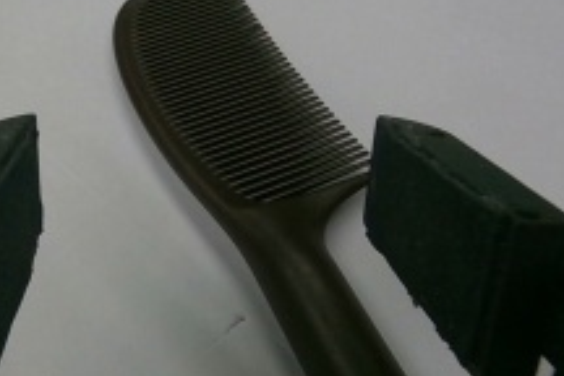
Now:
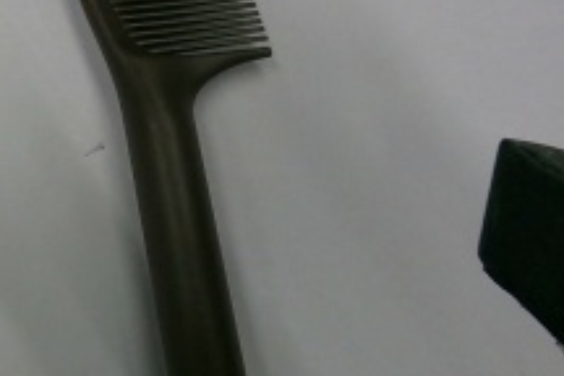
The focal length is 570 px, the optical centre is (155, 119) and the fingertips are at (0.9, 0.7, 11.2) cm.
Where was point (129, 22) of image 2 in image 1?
[232, 180]
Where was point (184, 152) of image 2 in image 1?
[334, 293]
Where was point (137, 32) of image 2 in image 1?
[243, 188]
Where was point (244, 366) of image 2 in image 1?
out of view
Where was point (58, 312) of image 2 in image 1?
out of view
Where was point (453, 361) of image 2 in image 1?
out of view
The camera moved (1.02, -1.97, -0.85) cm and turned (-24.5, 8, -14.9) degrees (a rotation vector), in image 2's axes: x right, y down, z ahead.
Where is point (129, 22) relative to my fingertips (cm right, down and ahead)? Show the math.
Same point in image 1: (232, 180)
Lens distortion: small
Without the rotation = (232, 180) rotated by (24.5, -8, 14.9) degrees = (167, -59)
Parallax in y = -59 − 22 = -81 px
Pixels from centre = -59 − 119 = -178 px
Depth = (focal length × move down − pixels from centre × move ahead) ÷ parallax = (570 × (-1.97) − (-178) × (-0.85)) ÷ (-81) = (-1122.9 − 151.3) ÷ (-81) = -1274.2 ÷ (-81) = 15.7 cm
Right of the camera = (x − centre x) × depth ÷ focal length = (129 − 155) × 15.7 ÷ 570 = -0.7 cm
Down from the camera = (y − centre y) × depth ÷ focal length = (22 − 119) × 15.7 ÷ 570 = -2.7 cm
From the fingertips = (right, down, depth) − fingertips = (-0.7, -2.7, 15.7) − (0.9, 0.7, 11.2) = (-1.6, -3.4, 4.5) cm
Between the fingers? no
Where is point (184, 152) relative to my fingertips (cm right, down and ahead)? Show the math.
Same point in image 1: (334, 293)
Lens distortion: small
Without the rotation = (334, 293) rotated by (24.5, -8, 14.9) degrees = (227, 72)
Parallax in y = 72 − 152 = -80 px
Pixels from centre = 72 − 119 = -47 px
Depth = (focal length × move down − pixels from centre × move ahead) ÷ parallax = (570 × (-1.97) − (-47) × (-0.85)) ÷ (-80) = (-1122.9 − 39.95) ÷ (-80) = -1162.85 ÷ (-80) = 14.5 cm
Right of the camera = (x − centre x) × depth ÷ focal length = (184 − 155) × 14.5 ÷ 570 = 0.7 cm
Down from the camera = (y − centre y) × depth ÷ focal length = (152 − 119) × 14.5 ÷ 570 = 0.8 cm
From the fingertips = (right, down, depth) − fingertips = (0.7, 0.8, 14.5) − (0.9, 0.7, 11.2) = (-0.2, 0.1, 3.3) cm
Between the fingers? no
